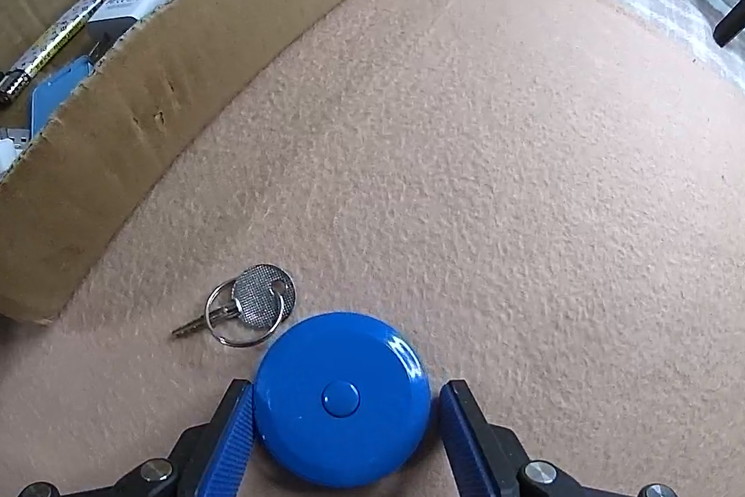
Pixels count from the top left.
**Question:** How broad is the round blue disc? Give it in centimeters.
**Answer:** 4.9

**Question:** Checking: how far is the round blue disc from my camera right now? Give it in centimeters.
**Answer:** 10.9

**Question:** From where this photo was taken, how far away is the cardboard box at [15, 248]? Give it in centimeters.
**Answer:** 9.3

